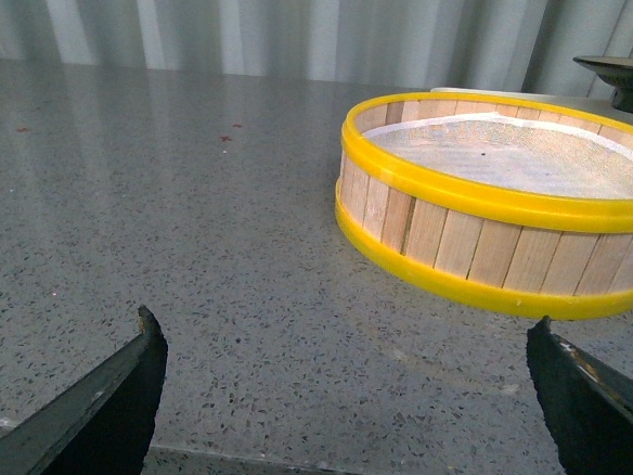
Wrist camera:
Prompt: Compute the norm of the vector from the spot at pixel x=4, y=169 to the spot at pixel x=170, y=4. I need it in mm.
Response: around 474 mm

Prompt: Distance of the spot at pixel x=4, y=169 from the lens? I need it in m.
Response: around 0.354 m

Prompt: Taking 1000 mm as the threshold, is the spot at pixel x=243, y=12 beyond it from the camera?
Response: no

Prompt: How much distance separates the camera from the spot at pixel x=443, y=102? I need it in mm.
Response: around 383 mm

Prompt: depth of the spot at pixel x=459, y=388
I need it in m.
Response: around 0.183 m

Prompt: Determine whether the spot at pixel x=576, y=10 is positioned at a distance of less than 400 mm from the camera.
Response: no

